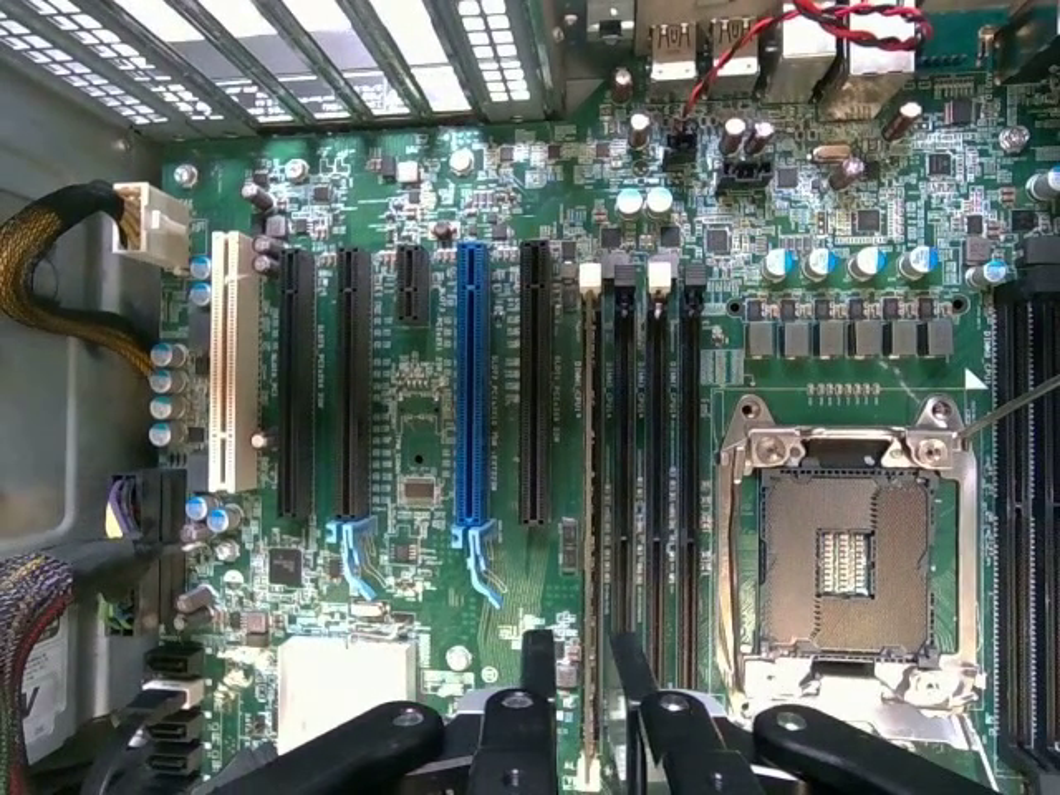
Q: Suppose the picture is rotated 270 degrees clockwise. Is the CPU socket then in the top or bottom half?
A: top
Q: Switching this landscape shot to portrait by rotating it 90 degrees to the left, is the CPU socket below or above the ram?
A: above
